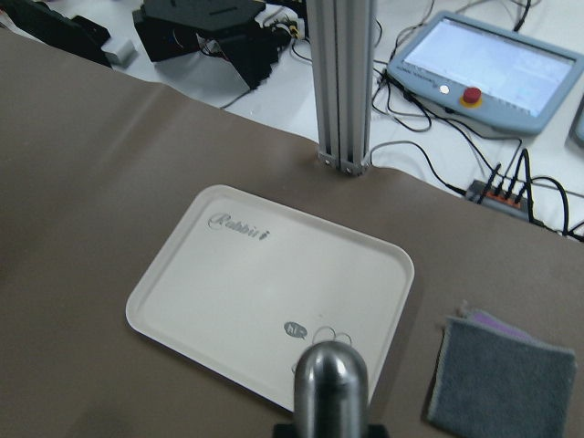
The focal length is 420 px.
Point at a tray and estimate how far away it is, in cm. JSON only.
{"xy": [254, 280], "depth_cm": 52.5}
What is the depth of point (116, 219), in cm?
60.0
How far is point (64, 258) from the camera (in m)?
0.575
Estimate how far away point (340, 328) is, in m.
0.482
